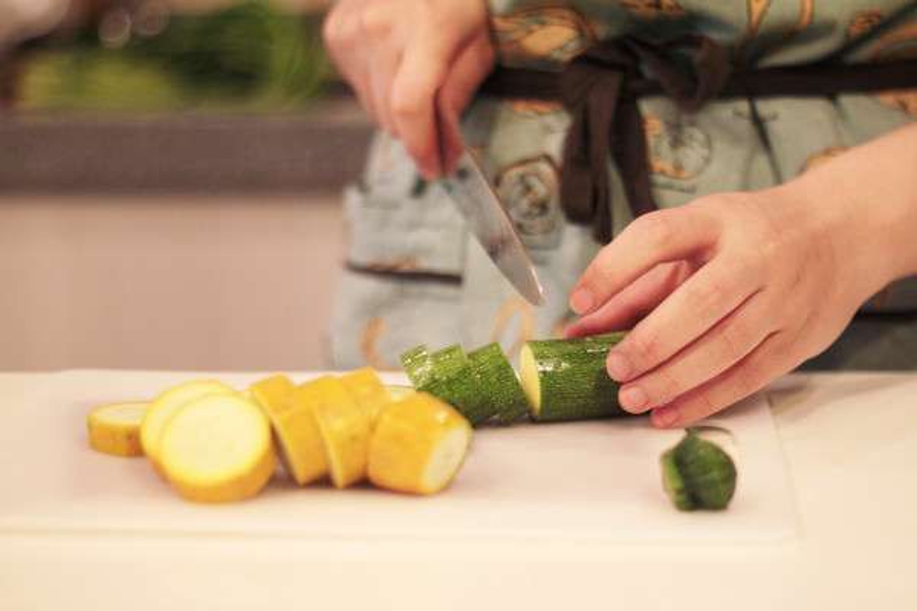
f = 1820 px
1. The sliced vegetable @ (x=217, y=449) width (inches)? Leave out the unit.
2.1
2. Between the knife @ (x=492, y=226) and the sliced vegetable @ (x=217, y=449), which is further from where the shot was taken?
knife
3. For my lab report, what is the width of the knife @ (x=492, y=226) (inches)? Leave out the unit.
0.9
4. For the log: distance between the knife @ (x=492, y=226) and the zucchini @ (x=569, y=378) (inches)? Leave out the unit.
5.3
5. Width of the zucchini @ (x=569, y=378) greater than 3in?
No
